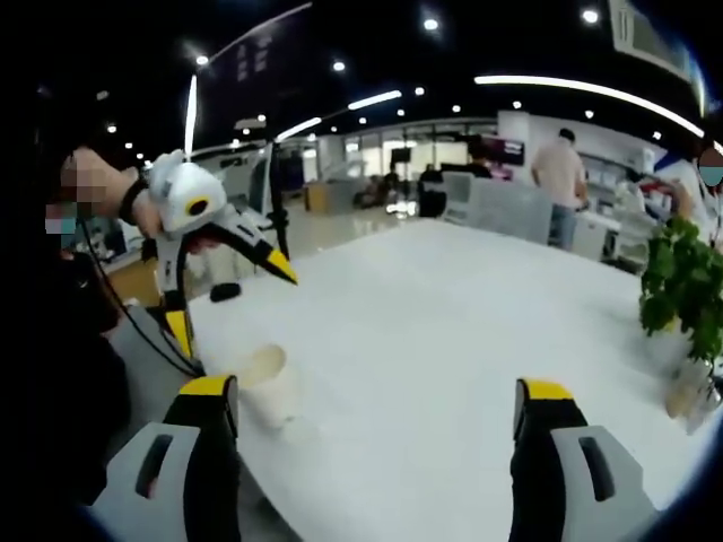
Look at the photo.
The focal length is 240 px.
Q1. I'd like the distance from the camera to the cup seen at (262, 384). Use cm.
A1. approximately 19.6 centimeters

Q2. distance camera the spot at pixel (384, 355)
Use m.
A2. approximately 0.378 meters

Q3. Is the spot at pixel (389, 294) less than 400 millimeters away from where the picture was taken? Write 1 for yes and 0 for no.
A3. 0

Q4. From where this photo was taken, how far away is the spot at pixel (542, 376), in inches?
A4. approximately 11.4 inches

